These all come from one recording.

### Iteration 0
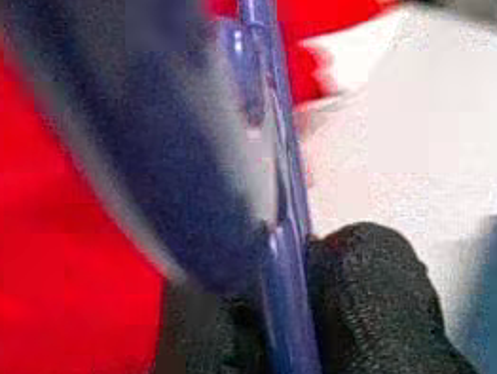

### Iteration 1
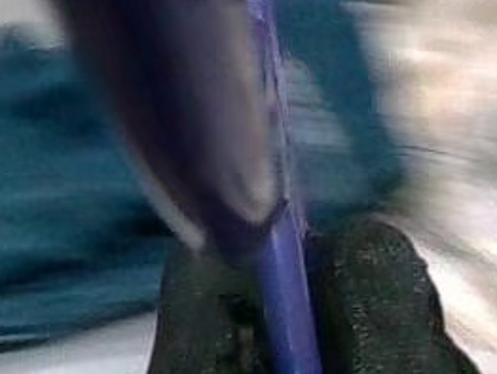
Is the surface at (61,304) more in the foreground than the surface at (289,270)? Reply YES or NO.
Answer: NO
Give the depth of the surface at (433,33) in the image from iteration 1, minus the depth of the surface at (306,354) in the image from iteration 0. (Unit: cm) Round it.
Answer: 41 cm
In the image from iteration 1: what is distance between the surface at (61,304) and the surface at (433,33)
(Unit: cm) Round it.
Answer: 29 cm
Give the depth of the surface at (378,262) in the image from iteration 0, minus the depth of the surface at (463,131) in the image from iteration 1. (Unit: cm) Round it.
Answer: -26 cm
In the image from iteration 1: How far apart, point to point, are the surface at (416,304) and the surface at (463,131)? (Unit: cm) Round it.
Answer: 28 cm
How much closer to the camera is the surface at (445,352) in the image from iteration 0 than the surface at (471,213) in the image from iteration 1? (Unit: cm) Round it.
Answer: 25 cm
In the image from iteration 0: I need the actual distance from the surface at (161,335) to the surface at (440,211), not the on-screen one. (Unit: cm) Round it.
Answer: 33 cm
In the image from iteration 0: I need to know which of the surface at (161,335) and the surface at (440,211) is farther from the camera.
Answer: the surface at (440,211)
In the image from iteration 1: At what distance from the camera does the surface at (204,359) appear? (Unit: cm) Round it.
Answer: 6 cm
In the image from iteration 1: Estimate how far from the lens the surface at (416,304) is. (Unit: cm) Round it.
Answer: 7 cm
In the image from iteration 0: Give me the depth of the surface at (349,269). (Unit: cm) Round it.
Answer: 8 cm
